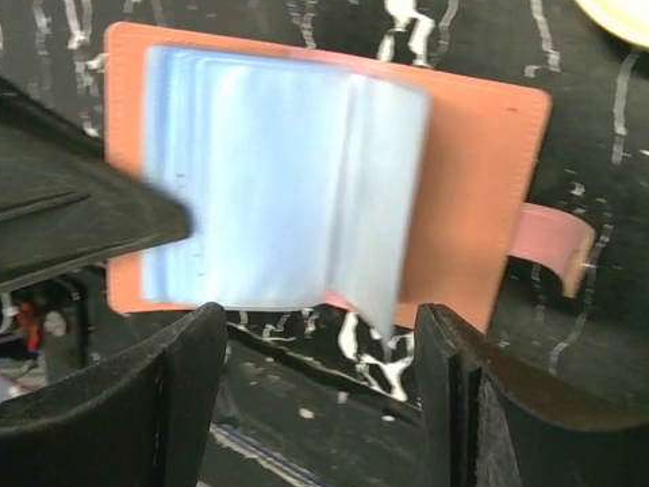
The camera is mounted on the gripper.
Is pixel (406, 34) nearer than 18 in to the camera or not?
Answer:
yes
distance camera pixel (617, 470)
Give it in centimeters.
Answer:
~4.8 cm
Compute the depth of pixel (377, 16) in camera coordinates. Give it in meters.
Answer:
~0.216 m
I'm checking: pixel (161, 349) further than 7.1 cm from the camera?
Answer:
yes
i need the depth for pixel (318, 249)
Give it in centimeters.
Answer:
~20.9 cm
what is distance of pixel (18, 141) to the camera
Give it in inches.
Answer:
~6.6 in
